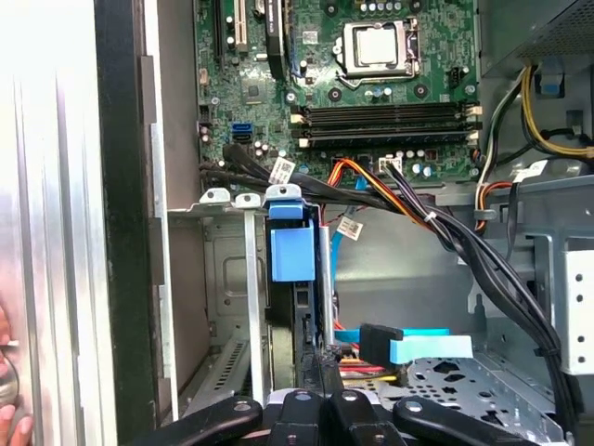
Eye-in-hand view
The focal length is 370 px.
### For this photo, is the spot at pixel (360, 74) or the spot at pixel (182, 120) closer to the camera?
1: the spot at pixel (182, 120)
2: the spot at pixel (360, 74)
1

### For this photo, is the spot at pixel (127, 308) or the spot at pixel (228, 378) closer to the camera?
1: the spot at pixel (127, 308)
2: the spot at pixel (228, 378)
1

### For this photo, is the spot at pixel (354, 338) or the spot at pixel (501, 364) closer to the camera?
1: the spot at pixel (354, 338)
2: the spot at pixel (501, 364)
1

